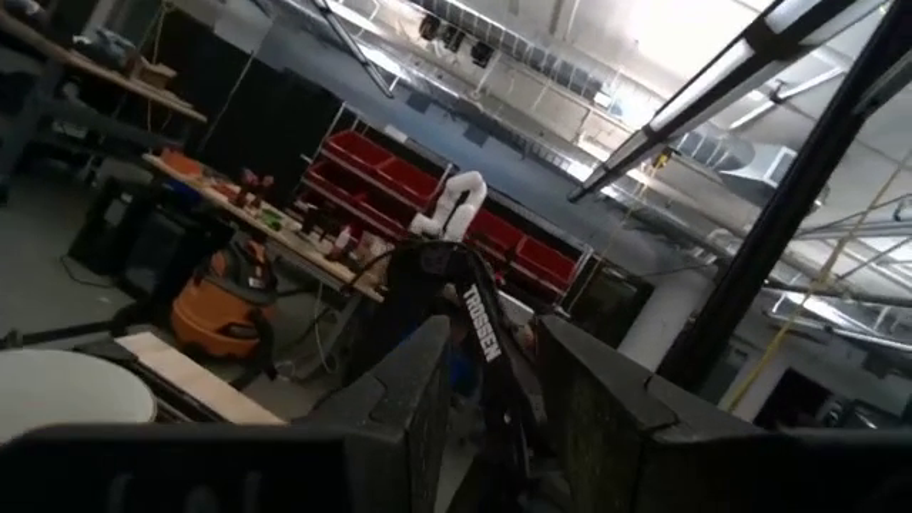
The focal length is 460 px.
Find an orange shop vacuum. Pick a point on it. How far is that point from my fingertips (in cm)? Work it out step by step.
Where the fingertips would meet: pixel (502, 341), depth: about 11.0 cm
Orange shop vacuum: pixel (223, 311), depth: about 246.0 cm
Forward = object depth - fingertip depth = 246.0 - 11.0 = 235.0 cm
Right of the fingertips: about -127.6 cm
Down from the fingertips: about 25.4 cm
Distance = sqrt(forward^2 + right^2 + down^2) = sqrt(235.0^2 + (-127.6)^2 + 25.4^2) = 268.6 cm
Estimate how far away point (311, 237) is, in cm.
323.1
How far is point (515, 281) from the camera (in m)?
3.957
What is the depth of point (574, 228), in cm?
486.5
